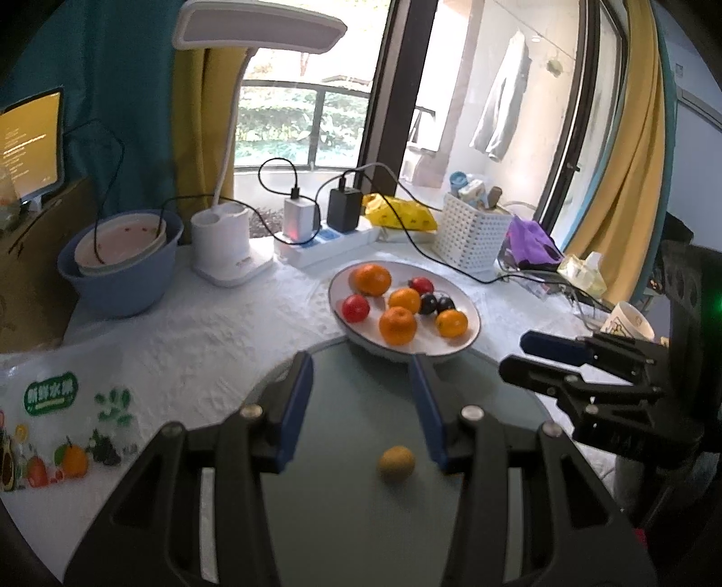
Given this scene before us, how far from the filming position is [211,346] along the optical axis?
241 mm

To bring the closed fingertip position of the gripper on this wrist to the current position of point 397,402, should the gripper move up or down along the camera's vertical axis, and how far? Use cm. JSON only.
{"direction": "down", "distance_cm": 6.3}

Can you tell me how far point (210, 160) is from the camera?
29.8 cm

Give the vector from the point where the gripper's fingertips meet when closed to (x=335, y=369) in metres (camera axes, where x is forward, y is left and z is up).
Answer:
(0.120, 0.021, -0.037)

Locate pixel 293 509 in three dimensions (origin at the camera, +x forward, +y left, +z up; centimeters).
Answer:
(14.0, 4.4, -14.6)

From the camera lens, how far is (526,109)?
1131 mm

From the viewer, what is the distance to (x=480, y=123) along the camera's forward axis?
1.440 meters

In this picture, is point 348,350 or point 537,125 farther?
point 537,125

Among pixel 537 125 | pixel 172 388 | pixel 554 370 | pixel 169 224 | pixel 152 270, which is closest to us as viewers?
pixel 554 370

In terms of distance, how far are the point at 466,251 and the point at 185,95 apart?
46.7cm

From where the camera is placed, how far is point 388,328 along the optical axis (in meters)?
0.266

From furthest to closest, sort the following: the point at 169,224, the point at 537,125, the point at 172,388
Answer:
the point at 537,125
the point at 169,224
the point at 172,388

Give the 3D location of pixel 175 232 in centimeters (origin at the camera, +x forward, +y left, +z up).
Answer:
(26.8, 21.5, 7.0)

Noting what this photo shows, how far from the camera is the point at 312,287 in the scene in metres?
0.351

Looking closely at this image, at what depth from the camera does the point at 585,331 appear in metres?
0.362

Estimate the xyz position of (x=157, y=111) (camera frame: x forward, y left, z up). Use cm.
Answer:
(21.9, 24.9, 22.4)

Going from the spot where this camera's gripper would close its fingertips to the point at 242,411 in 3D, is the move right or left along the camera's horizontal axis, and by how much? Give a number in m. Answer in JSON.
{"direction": "left", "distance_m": 0.037}

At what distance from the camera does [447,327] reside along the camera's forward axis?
0.287 m

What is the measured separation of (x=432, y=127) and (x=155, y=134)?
2.202 metres

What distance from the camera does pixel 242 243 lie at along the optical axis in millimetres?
356

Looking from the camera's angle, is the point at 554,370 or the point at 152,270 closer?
the point at 554,370

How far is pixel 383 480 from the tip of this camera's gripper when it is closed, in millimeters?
112

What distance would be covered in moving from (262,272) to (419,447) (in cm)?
28.6

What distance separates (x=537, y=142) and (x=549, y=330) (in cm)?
140.2

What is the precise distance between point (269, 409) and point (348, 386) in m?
0.164

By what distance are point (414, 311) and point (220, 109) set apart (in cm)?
34.3

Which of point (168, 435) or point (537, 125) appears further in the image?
point (537, 125)
